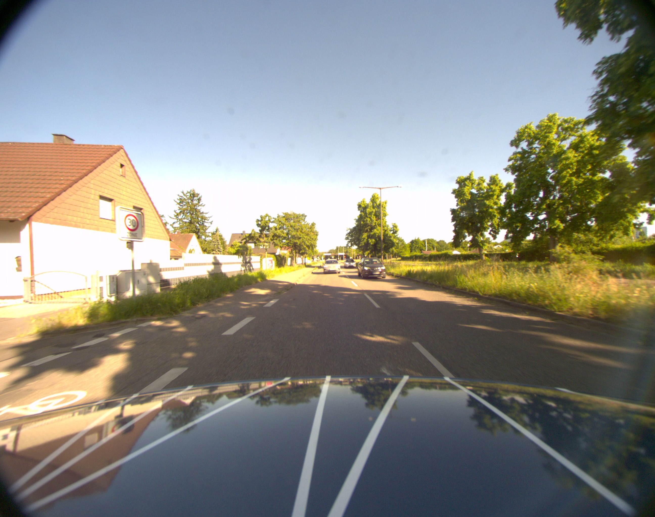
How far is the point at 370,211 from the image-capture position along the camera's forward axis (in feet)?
115

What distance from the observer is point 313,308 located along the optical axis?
789 centimetres

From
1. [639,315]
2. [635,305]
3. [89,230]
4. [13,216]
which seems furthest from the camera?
[89,230]

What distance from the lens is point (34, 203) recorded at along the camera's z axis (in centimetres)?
886

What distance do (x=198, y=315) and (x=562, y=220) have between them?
1207 inches

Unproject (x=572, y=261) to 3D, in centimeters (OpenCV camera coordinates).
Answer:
(756, 0, 713)

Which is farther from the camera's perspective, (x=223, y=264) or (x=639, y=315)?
(x=223, y=264)

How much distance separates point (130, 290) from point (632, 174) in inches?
1184

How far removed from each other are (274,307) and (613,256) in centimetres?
3445

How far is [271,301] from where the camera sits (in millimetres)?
9579

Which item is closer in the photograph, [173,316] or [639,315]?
[639,315]

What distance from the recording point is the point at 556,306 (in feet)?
19.5

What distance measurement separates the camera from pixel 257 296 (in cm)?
1089

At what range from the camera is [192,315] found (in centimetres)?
752

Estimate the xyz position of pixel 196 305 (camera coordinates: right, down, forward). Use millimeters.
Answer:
(-4814, 1613, 8391)

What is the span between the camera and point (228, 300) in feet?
32.4

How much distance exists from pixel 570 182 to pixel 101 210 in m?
36.1

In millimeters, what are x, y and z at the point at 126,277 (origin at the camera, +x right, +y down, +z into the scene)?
(-8261, 649, 9409)

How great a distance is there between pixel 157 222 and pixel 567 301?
20.8 meters

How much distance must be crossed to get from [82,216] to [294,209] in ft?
90.9

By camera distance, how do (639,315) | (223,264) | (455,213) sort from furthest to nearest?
(455,213)
(223,264)
(639,315)

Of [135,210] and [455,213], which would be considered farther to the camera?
[455,213]

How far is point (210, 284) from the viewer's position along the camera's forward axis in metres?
11.1
